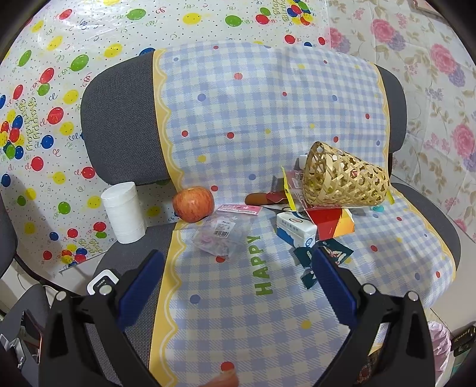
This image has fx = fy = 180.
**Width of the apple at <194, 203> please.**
7.9cm

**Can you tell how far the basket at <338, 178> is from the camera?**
21.4cm

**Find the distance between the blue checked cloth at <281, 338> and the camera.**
16.8cm

